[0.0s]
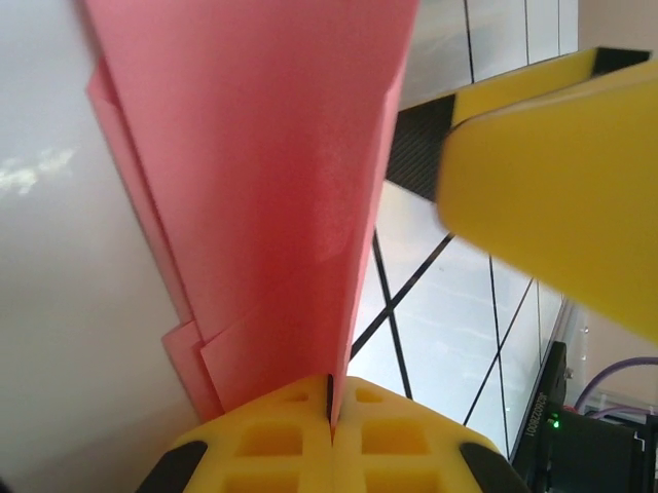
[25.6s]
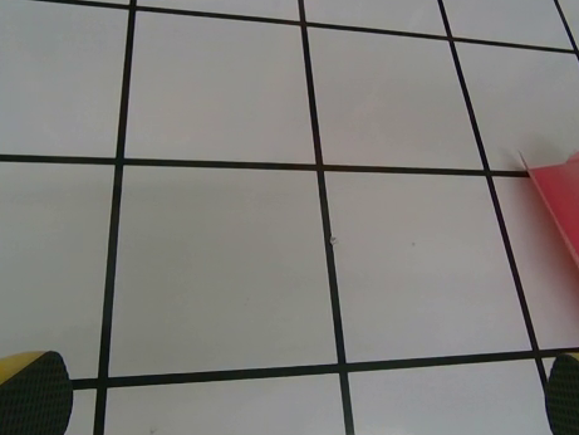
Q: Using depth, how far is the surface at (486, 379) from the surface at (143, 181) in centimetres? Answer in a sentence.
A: Measured in 3D, the distance from the surface at (486, 379) to the surface at (143, 181) is 18.6 cm.
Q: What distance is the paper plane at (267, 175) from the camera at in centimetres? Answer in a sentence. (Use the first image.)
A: The camera depth at the paper plane at (267, 175) is 8.4 cm.
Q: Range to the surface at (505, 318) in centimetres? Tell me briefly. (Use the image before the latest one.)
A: The depth of the surface at (505, 318) is 25.3 cm.
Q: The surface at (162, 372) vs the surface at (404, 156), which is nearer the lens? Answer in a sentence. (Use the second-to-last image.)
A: Measured from the camera, the closer of the surface at (162, 372) and the surface at (404, 156) is the surface at (162, 372).
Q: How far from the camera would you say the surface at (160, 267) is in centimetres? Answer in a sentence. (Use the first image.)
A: The distance between the lens and the surface at (160, 267) is 7.3 cm.
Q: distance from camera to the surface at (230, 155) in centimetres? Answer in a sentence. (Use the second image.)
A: The z-distance from the camera to the surface at (230, 155) is 25.2 cm.
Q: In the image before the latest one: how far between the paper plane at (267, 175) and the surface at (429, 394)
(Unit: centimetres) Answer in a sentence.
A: The distance of the paper plane at (267, 175) from the surface at (429, 394) is about 12.6 cm.
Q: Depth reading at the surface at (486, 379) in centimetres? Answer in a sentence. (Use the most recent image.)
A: Along the camera's viewing axis, the surface at (486, 379) is 23.2 cm out.
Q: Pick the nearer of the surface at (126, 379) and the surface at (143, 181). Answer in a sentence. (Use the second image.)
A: Between the surface at (143, 181) and the surface at (126, 379), the nearer to the camera turns out to be the surface at (126, 379).
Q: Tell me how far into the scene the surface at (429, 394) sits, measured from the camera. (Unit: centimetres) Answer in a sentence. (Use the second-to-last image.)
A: The camera sees the surface at (429, 394) at a depth of 16.9 cm.
